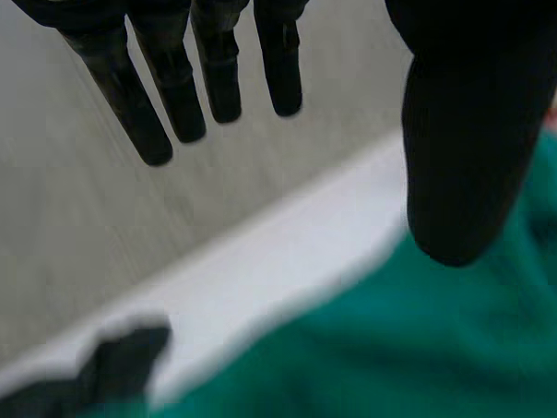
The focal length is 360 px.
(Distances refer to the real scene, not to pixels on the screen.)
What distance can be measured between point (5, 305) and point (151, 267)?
0.725ft

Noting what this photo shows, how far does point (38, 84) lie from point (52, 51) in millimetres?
56

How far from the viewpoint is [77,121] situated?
0.586 m

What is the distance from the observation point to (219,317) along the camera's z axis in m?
0.411

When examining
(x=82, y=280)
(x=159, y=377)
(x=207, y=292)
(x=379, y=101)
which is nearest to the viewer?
(x=159, y=377)

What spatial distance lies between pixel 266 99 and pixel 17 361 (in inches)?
24.70

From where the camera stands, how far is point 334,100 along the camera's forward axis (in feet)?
2.731

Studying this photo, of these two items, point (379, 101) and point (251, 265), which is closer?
point (251, 265)

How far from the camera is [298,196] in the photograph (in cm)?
73.9

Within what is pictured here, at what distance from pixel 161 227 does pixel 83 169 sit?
16.1 centimetres

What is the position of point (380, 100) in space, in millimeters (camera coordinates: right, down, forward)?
(254, -271, 901)

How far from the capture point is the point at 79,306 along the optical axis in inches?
23.84

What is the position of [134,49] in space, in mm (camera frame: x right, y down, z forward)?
(-245, -271, 617)

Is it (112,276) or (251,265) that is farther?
(112,276)

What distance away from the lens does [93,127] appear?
0.598 meters

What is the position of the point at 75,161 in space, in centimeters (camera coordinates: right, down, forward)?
(-33.0, -7.6, 58.8)

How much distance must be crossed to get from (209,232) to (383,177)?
13.44 inches

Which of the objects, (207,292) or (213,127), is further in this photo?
(213,127)

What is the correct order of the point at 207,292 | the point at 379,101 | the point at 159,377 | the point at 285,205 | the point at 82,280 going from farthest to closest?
the point at 379,101 > the point at 285,205 > the point at 82,280 > the point at 207,292 > the point at 159,377

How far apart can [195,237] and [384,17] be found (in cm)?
69.9

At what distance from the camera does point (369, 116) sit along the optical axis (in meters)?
0.888

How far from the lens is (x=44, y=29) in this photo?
557mm

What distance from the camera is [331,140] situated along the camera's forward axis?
83.7cm
